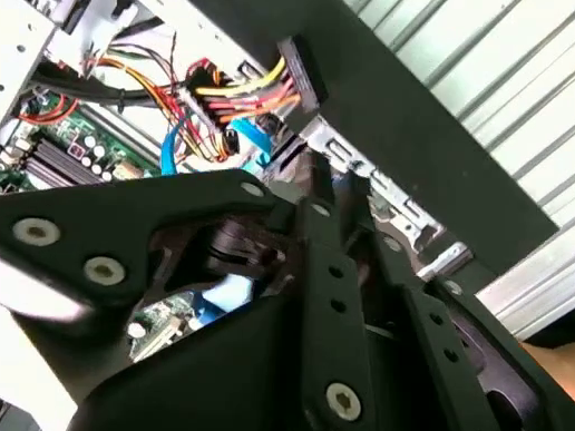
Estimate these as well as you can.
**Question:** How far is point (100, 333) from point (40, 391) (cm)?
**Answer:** I get 1.2 cm.

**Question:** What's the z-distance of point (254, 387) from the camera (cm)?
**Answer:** Estimated at 6.8 cm.

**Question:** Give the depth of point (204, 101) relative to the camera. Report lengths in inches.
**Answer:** It's about 7.0 in away.

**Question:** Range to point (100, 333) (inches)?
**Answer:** Looks like 2.7 in.

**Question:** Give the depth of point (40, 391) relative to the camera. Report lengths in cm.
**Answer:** The depth is 6.6 cm.

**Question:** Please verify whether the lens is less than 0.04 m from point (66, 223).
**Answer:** Nope.

